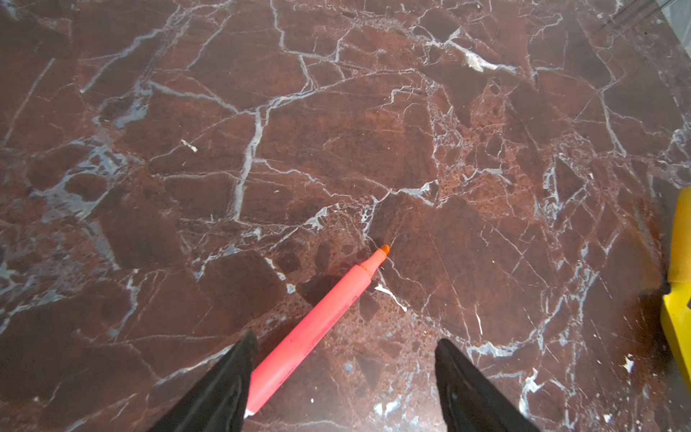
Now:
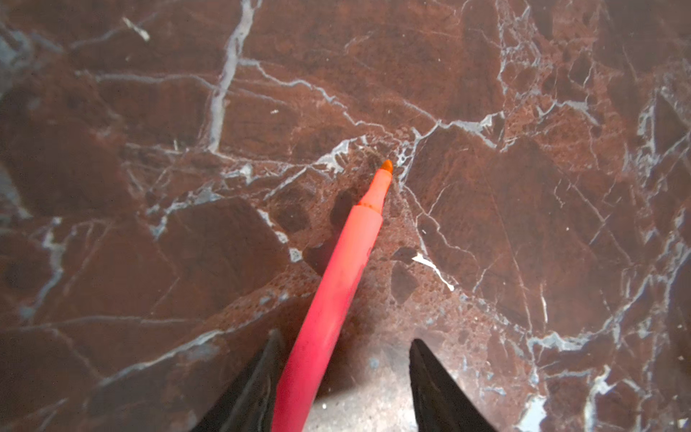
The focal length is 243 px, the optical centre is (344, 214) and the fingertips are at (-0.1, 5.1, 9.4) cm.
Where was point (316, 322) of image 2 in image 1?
[301, 332]
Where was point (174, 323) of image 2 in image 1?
[207, 339]
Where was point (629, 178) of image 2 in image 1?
[539, 221]
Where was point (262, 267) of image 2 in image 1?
[268, 298]
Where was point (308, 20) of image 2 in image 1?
[298, 130]
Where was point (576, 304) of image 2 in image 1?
[505, 319]
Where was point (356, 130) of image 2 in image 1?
[332, 200]
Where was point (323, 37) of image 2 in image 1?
[308, 140]
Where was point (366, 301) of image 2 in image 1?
[342, 321]
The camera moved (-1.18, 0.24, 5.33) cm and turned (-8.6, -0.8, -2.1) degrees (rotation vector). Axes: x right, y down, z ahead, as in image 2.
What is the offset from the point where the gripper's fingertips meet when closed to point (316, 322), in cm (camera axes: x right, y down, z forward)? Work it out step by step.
Match in image 1: (301, 332)
Lens distortion: small, but non-square pixels can throw off triangulation
Estimated depth ≈ 9.3 cm
Right of the camera ≈ -1.1 cm
Down from the camera ≈ 3.9 cm
Offset = (right, down, depth) - fingertips = (-1.1, 3.9, 9.3) - (-0.1, 5.1, 9.4) = (-1.0, -1.2, -0.1) cm
Between the fingers? maybe
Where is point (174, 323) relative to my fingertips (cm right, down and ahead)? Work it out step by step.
Match in image 1: (207, 339)
Lens distortion: small
Corrected for the turn = (207, 339) rotated by (8.6, 0.8, 2.1) degrees = (216, 291)
Parallax in x = 216 - 174 = 42 px
Pixels from centre = 216 - 344 = -128 px
Depth = (focal length * move right - pixels from centre * move ahead) / parallax = (243 * (-1.18) - (-128) * 5.33) / 42 = (-286.74 - (-682.24)) / 42 = 395.5 / 42 = 9.4 cm
Right of the camera ≈ -6.6 cm
Down from the camera ≈ 3.9 cm
Offset = (right, down, depth) - fingertips = (-6.6, 3.9, 9.4) - (-0.1, 5.1, 9.4) = (-6.5, -1.2, 0.0) cm
Between the fingers? no
